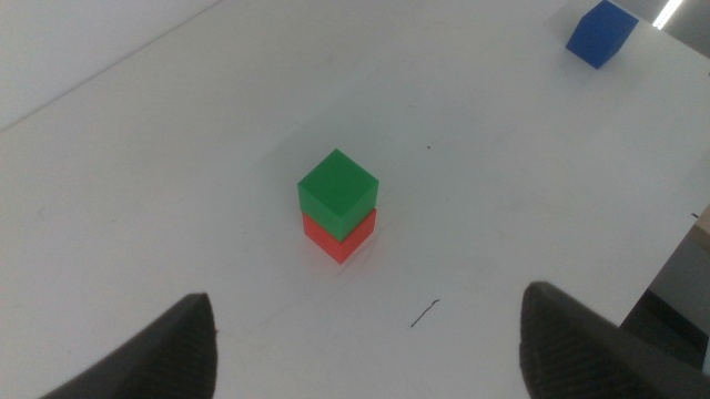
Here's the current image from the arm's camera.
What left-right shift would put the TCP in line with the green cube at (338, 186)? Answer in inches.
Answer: left by 0.7 in
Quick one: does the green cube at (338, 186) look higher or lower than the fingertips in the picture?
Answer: higher
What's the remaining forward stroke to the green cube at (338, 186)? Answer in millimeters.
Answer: 293 mm
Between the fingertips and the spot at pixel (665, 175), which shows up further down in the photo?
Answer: the fingertips
